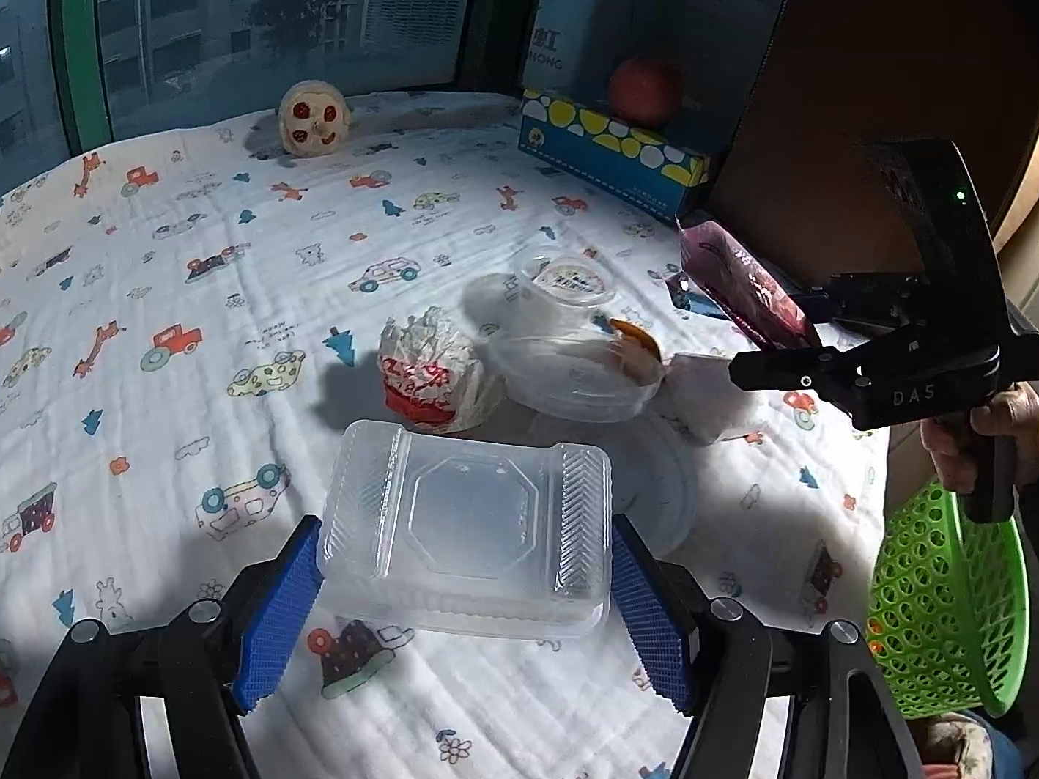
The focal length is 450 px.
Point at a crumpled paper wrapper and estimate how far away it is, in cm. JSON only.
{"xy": [434, 372], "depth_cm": 19.5}
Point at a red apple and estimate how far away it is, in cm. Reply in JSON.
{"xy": [646, 90], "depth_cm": 35.2}
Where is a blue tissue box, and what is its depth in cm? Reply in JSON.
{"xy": [609, 145], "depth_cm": 40.2}
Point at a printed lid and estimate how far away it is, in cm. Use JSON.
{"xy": [569, 281], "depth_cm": 29.1}
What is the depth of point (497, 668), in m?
0.162
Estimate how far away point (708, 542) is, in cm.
20.6
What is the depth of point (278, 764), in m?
0.123
